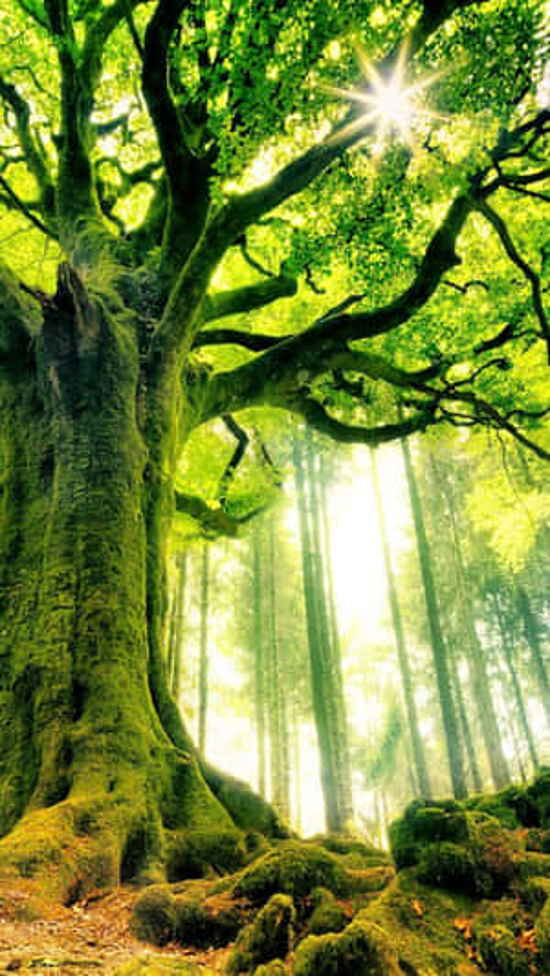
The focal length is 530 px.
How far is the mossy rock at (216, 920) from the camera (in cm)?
204.1
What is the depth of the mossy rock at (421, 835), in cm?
224.0
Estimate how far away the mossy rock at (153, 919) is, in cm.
210.5
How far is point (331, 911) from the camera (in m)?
1.705
